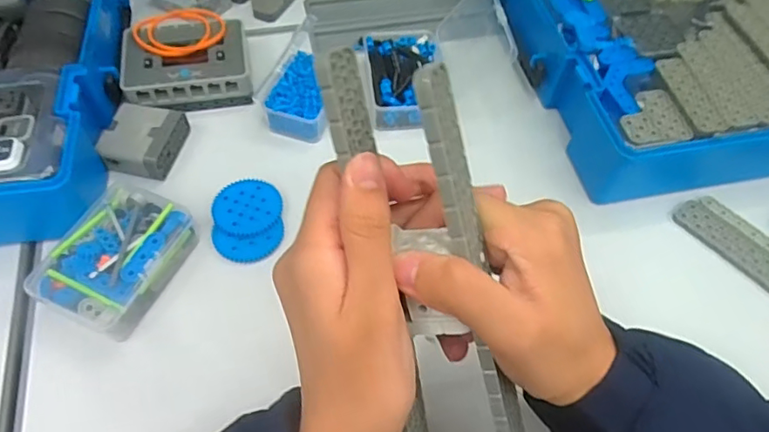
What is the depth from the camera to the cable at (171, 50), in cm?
46.7
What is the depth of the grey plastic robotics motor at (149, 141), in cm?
42.4
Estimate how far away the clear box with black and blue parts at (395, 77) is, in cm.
47.6
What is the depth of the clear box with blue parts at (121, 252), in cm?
36.8
